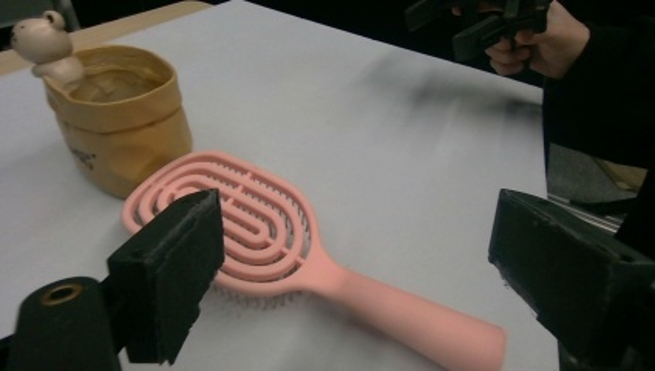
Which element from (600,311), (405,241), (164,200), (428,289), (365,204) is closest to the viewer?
(600,311)

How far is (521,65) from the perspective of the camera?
37.3 centimetres

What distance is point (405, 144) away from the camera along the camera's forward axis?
1.071 feet

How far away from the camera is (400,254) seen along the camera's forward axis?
0.232 metres

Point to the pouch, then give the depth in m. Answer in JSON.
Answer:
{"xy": [116, 116], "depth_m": 0.186}

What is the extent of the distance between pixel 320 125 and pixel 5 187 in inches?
9.58

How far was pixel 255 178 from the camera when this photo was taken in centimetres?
20.7

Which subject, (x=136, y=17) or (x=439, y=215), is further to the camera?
(x=136, y=17)

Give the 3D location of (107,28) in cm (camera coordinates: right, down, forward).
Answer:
(-30.8, -22.0, 46.5)

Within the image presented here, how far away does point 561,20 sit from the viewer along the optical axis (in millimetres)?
338

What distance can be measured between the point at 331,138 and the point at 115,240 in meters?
0.192

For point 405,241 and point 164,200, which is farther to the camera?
point 405,241

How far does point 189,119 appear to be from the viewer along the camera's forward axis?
0.310m

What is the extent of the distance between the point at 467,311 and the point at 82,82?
0.902ft

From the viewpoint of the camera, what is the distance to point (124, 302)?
0.206ft

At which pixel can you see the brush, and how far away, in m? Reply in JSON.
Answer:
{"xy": [255, 224], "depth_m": 0.190}

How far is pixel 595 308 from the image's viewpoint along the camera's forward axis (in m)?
0.063

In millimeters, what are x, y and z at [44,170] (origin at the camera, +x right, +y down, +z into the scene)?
(-205, -11, 241)

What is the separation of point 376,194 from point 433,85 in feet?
0.743
